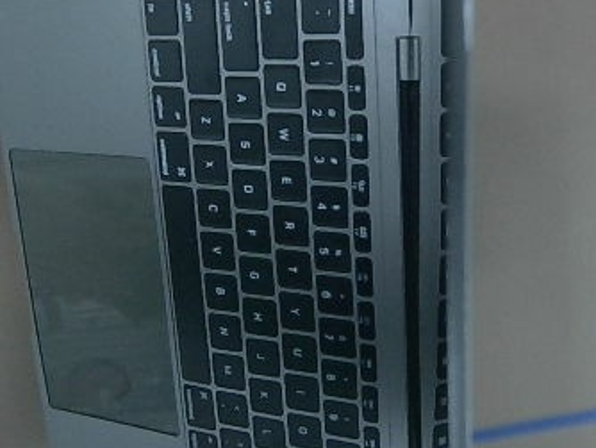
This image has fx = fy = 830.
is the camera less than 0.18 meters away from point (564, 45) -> no
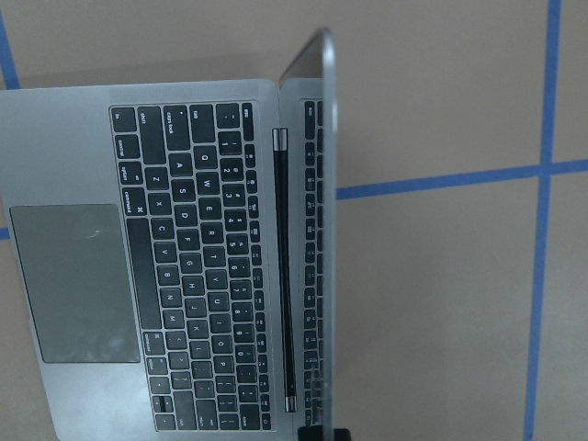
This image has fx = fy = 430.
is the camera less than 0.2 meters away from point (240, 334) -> no
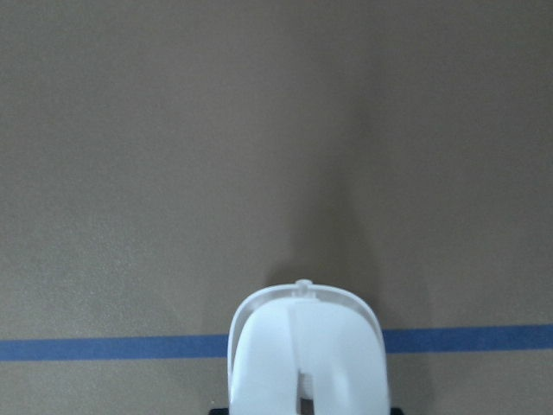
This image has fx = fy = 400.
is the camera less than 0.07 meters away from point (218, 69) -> no
